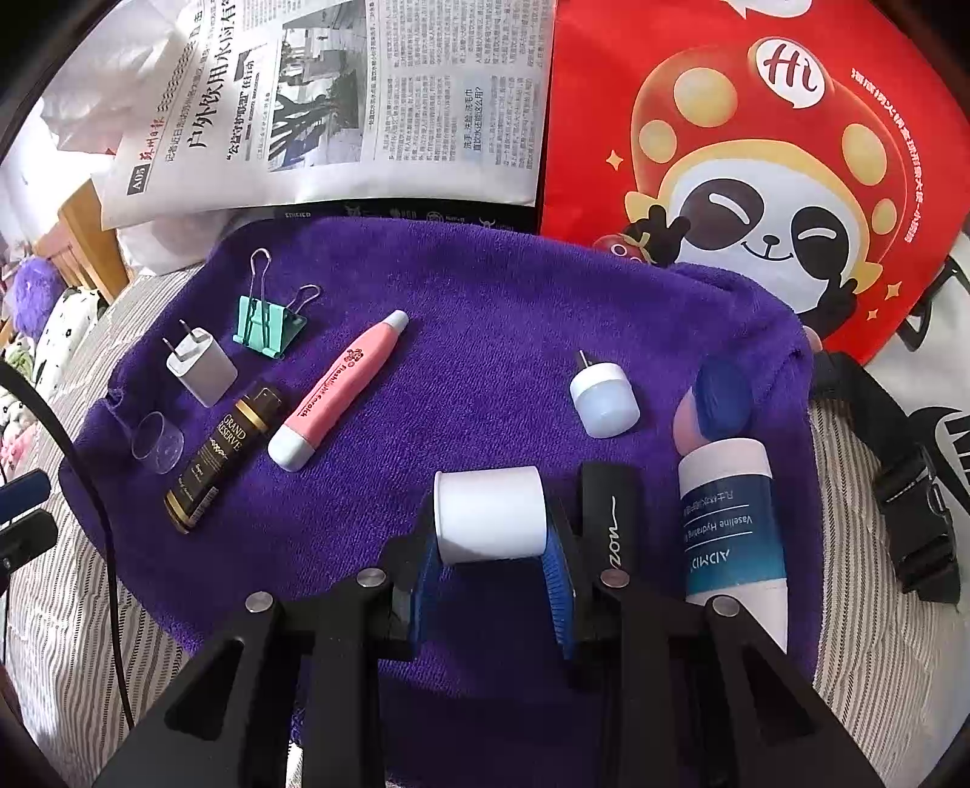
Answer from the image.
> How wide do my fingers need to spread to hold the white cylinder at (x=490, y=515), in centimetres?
Around 3 cm
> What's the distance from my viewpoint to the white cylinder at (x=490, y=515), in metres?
Around 0.10 m
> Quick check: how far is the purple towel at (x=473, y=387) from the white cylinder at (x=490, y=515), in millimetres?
Around 68 mm
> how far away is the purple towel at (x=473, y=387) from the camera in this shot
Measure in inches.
Around 6 in
